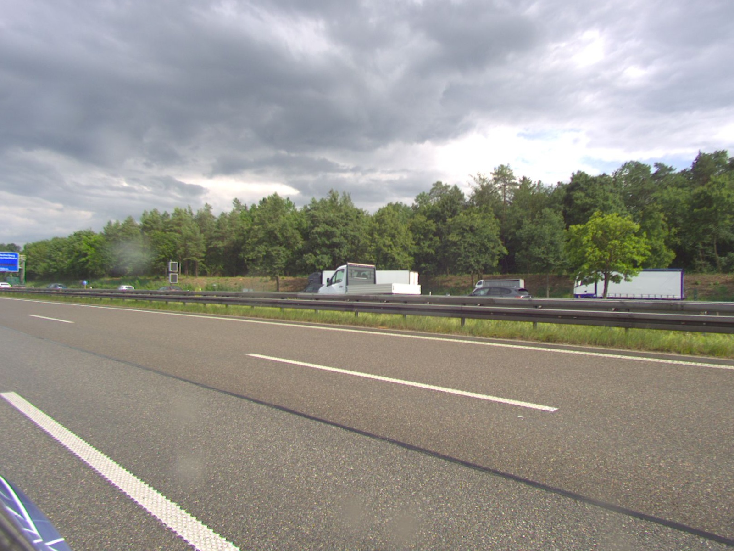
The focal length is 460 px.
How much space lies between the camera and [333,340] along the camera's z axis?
10849 mm

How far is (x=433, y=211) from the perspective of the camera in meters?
76.2

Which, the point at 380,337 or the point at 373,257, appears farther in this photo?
the point at 373,257

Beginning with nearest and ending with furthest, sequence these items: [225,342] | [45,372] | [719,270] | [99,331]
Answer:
[45,372] → [225,342] → [99,331] → [719,270]

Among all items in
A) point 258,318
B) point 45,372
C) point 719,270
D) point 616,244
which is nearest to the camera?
point 45,372

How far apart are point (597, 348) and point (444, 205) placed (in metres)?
66.9

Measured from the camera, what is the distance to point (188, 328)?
14.1m

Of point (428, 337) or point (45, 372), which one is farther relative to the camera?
point (428, 337)

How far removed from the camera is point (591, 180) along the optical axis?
203 ft

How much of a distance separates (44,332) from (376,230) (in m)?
54.8

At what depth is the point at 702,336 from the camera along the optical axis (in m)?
10.1

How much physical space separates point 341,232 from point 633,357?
205 ft

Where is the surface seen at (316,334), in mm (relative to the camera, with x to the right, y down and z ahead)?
(-1326, 1519, 12206)

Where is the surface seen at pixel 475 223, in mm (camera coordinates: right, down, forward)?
(15096, -7045, 63060)

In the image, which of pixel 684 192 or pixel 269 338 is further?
pixel 684 192

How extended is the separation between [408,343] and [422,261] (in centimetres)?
6324

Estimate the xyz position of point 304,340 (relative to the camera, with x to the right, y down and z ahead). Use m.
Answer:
(-1.49, 1.52, 10.98)

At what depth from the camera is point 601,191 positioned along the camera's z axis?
58.6m

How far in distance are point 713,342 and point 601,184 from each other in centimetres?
5963

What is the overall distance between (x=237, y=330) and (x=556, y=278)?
202 feet

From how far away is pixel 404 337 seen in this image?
11.9 m

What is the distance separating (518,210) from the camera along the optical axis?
73.4 metres

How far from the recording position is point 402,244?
220ft
